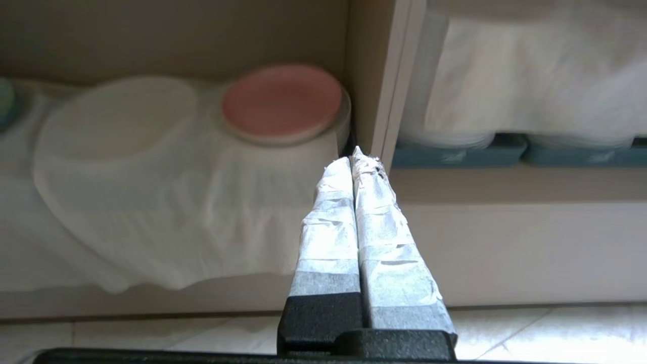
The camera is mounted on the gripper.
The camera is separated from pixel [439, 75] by 44.9 centimetres.
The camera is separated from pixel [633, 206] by 53.0 centimetres.
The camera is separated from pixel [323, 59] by 67.4 centimetres.
